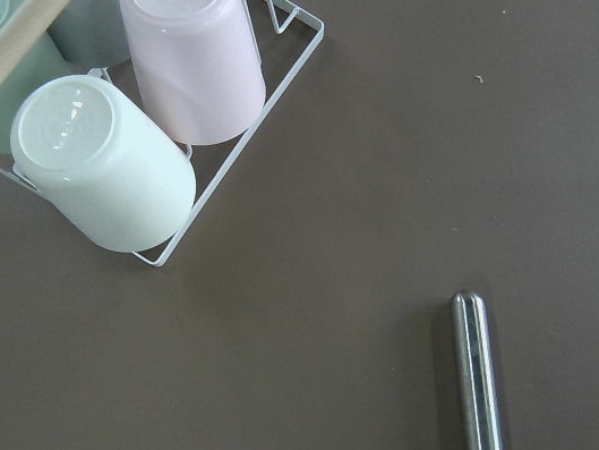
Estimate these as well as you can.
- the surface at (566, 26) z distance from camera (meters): 0.427
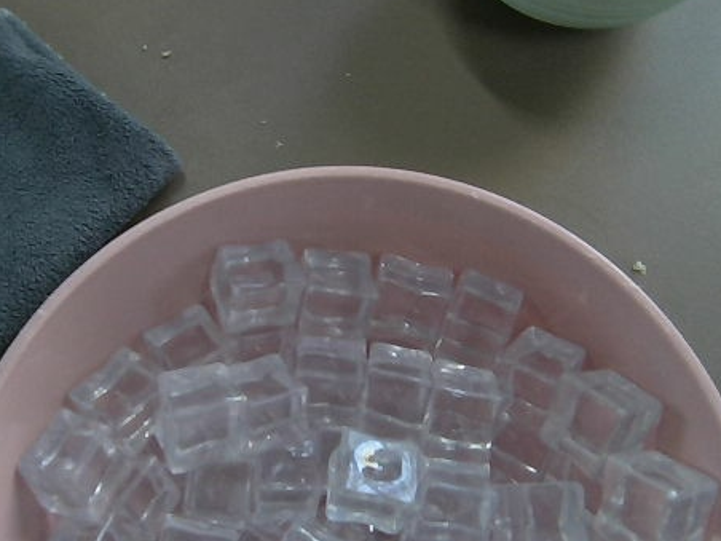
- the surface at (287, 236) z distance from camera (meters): 0.230
